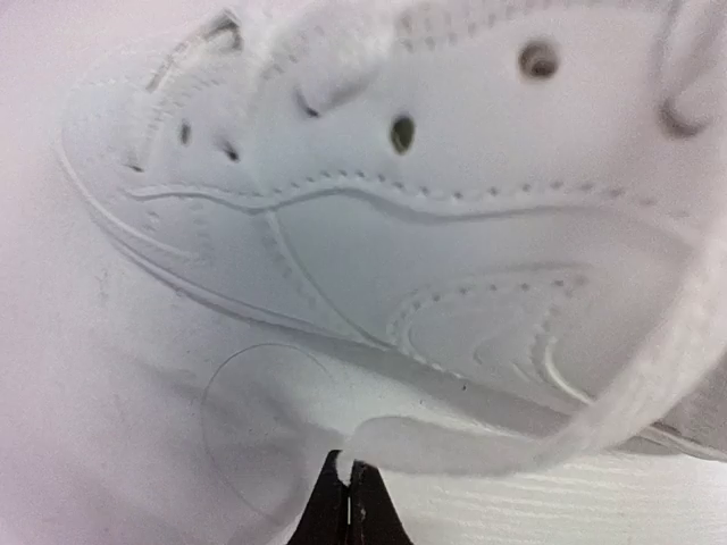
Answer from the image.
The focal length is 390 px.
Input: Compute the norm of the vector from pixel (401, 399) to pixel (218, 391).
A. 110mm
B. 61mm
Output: B
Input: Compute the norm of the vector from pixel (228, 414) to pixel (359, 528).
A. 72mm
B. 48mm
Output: A
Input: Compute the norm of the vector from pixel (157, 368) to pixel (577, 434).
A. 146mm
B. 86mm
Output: A
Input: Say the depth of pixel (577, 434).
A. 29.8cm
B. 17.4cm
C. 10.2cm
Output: C
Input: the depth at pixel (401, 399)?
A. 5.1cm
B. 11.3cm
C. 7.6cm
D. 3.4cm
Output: B
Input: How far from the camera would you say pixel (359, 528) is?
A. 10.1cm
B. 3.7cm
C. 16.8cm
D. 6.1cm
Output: D
